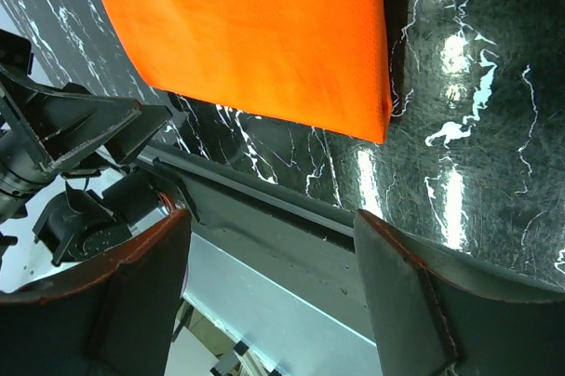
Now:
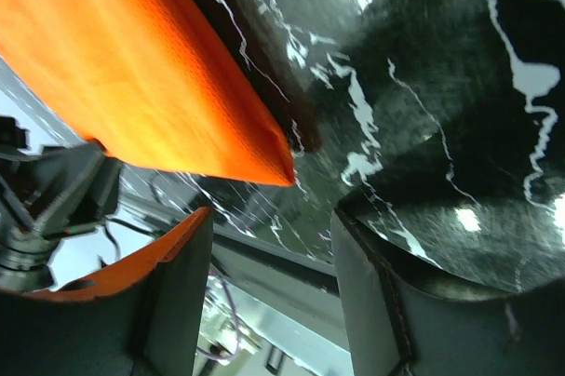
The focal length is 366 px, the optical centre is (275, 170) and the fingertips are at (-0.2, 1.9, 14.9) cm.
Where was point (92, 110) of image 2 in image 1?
[201, 43]
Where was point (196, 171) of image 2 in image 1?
[292, 119]
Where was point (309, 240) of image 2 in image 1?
[345, 190]
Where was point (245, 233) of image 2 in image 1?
[265, 179]
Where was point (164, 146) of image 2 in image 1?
[270, 91]
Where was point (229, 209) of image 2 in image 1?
[264, 154]
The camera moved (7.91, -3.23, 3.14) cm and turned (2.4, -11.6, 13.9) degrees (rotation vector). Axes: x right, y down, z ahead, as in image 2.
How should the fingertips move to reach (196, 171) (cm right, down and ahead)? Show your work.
Same point in image 1: (292, 119)
Lens distortion: small
Without the rotation = (292, 119) rotated by (-2.4, 11.6, -13.9) degrees = (356, 122)
Shift in x = 356 - 196 = 160 px
Pixels from centre = 356 - 275 = 81 px
Depth = (focal length * move right - pixels from centre * move ahead) / shift = (366 * 7.91 - 81 * 3.14) / 160 = (2895.06 - 254.34) / 160 = 2640.72 / 160 = 16.5 cm
Right of the camera = (x - centre x) * depth / focal length = (196 - 275) * 16.5 / 366 = -3.6 cm
Down from the camera = (y - centre y) * depth / focal length = (171 - 170) * 16.5 / 366 = 0.0 cm
From the fingertips = (right, down, depth) - fingertips = (-3.6, 0.0, 16.5) - (-0.2, 1.9, 14.9) = (-3.4, -1.9, 1.6) cm
Would the fingertips close on that exact spot? no
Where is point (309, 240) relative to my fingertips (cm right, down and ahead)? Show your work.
Same point in image 1: (345, 190)
Lens distortion: small
Without the rotation = (345, 190) rotated by (-2.4, 11.6, -13.9) degrees = (431, 179)
Shift in x = 431 - 309 = 122 px
Pixels from centre = 431 - 275 = 156 px
Depth = (focal length * move right - pixels from centre * move ahead) / shift = (366 * 7.91 - 156 * 3.14) / 122 = (2895.06 - 489.84) / 122 = 2405.22 / 122 = 19.7 cm
Right of the camera = (x - centre x) * depth / focal length = (309 - 275) * 19.7 / 366 = 1.8 cm
Down from the camera = (y - centre y) * depth / focal length = (240 - 170) * 19.7 / 366 = 3.8 cm
From the fingertips = (right, down, depth) - fingertips = (1.8, 3.8, 19.7) - (-0.2, 1.9, 14.9) = (2.0, 1.9, 4.8) cm
Would the fingertips close on that exact spot? no
